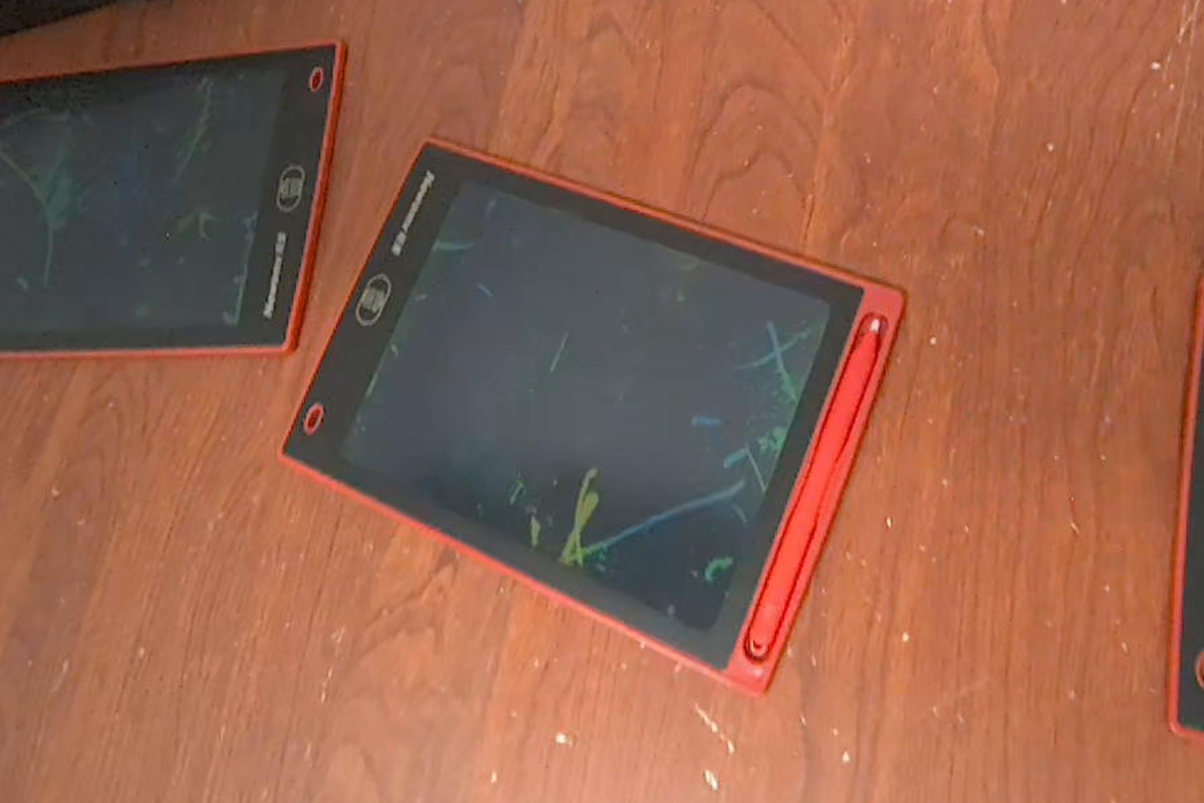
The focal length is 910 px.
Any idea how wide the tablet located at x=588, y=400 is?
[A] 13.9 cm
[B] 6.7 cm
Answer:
[A]
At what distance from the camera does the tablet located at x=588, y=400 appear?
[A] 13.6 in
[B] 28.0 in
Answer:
[A]
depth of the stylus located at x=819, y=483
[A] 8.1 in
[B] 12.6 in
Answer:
[B]
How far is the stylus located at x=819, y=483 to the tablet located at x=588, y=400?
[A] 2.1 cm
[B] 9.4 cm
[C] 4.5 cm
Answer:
[B]
